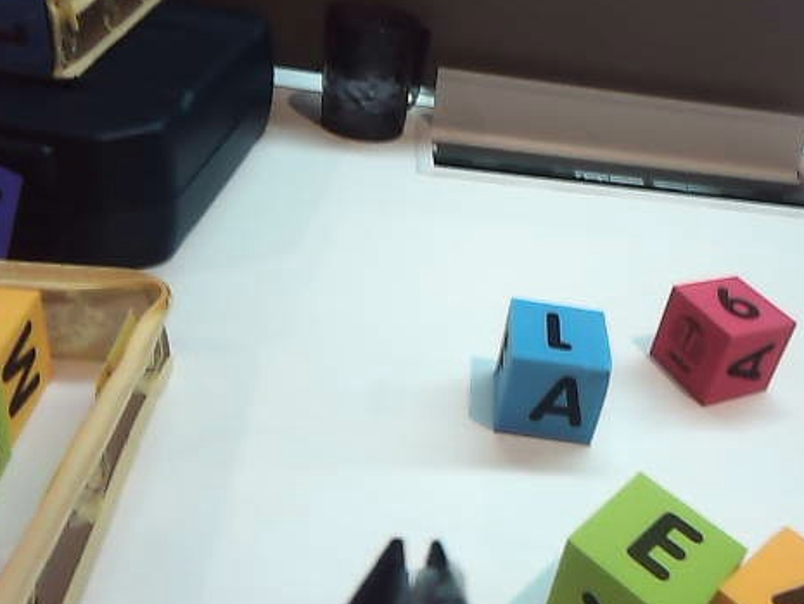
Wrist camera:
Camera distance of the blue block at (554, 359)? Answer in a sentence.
I'd say 37.4 centimeters.
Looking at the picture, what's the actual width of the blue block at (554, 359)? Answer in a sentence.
I'd say 5.4 centimeters.
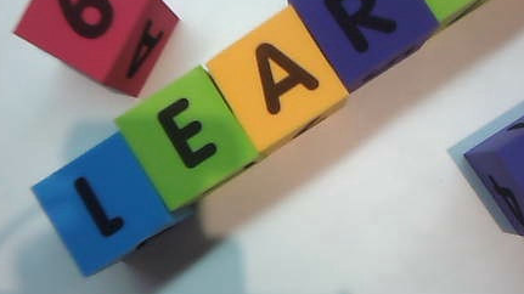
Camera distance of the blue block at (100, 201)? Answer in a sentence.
I'd say 25.8 centimeters.
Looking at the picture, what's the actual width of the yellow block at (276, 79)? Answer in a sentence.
I'd say 4.8 centimeters.
